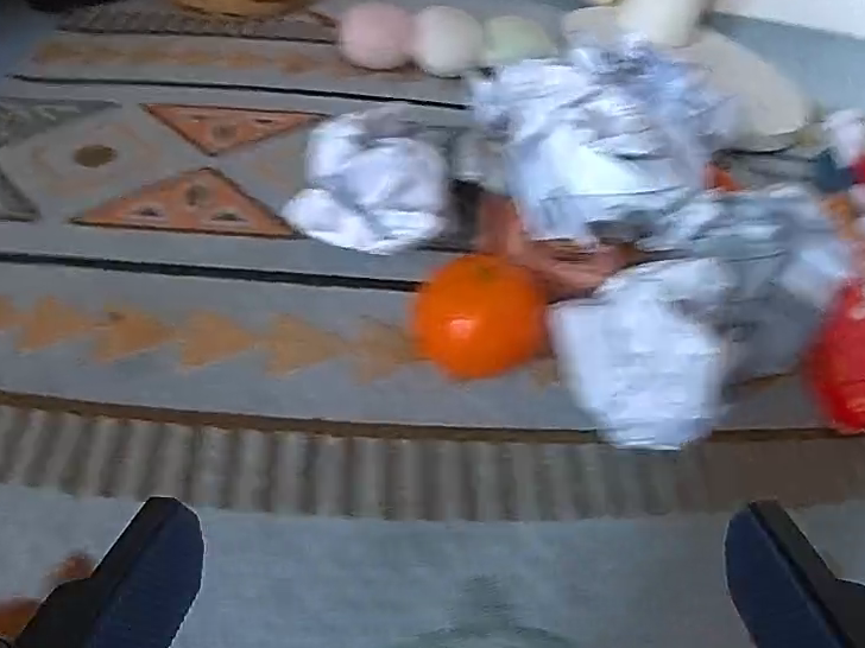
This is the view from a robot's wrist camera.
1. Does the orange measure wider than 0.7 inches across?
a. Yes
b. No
a
